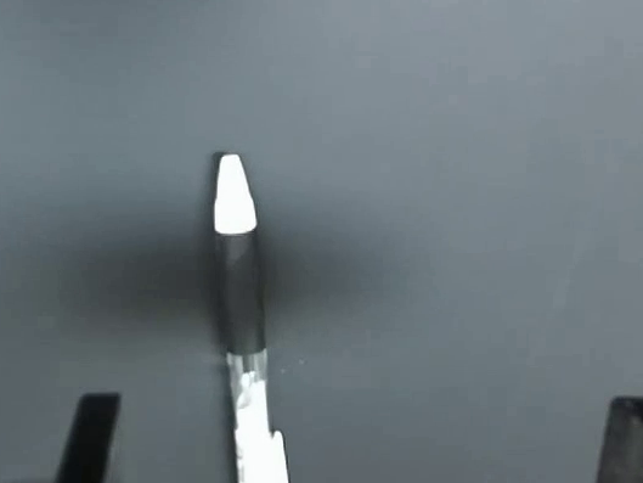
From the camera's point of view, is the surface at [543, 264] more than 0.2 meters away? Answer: Yes.
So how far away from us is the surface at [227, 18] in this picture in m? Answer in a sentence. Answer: The z-distance from the camera to the surface at [227, 18] is 0.225 meters.
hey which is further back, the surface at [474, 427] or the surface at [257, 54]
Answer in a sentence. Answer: For the surface at [474, 427] versus the surface at [257, 54], the deeper object is the surface at [474, 427].
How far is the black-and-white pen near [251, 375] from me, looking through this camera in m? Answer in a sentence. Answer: Along the camera's viewing axis, the black-and-white pen near [251, 375] is 0.250 meters out.
